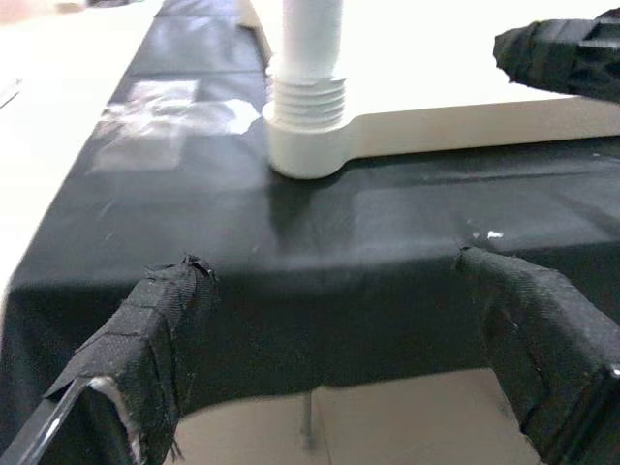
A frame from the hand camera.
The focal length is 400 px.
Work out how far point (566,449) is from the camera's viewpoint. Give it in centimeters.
6.6 centimeters
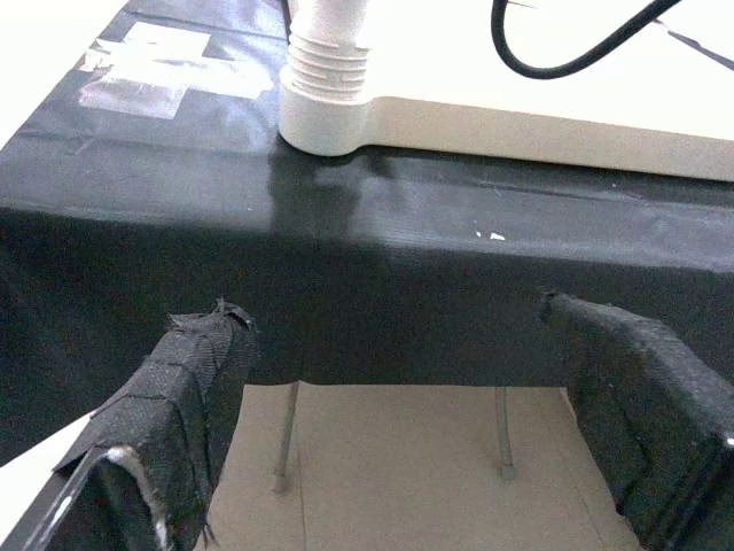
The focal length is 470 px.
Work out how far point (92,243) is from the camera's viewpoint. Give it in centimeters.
21.7 centimeters
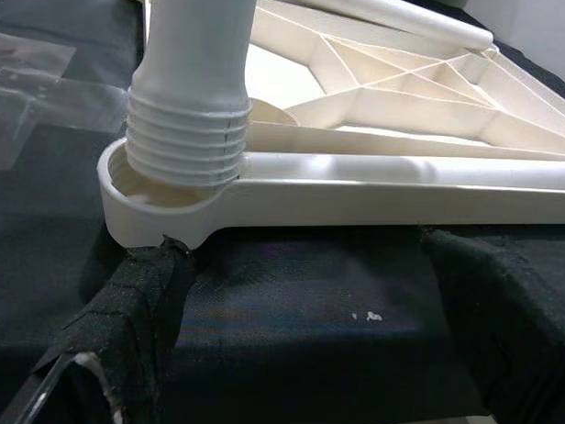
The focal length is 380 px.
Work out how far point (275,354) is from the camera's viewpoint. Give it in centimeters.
14.5 centimeters
